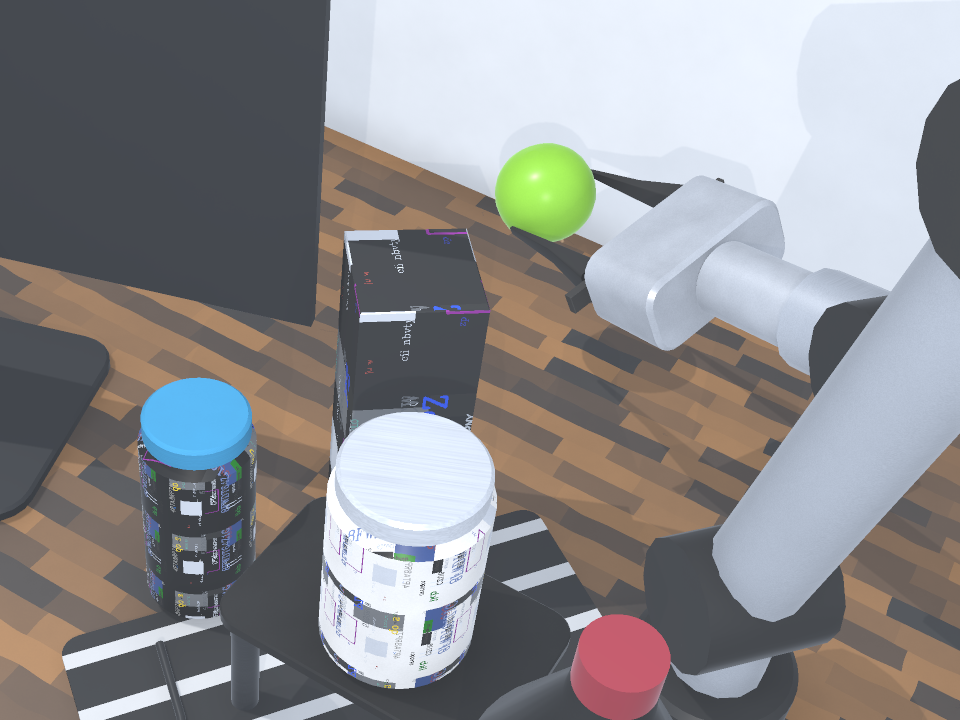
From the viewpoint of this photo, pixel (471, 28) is 1060 mm away.
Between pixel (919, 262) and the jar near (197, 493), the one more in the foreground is pixel (919, 262).
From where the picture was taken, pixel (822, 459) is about 598 mm away.
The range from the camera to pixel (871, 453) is 575 mm.
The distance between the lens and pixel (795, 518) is 631 mm.
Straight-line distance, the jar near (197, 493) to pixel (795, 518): 307 mm.
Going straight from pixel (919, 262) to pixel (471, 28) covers 607 mm.
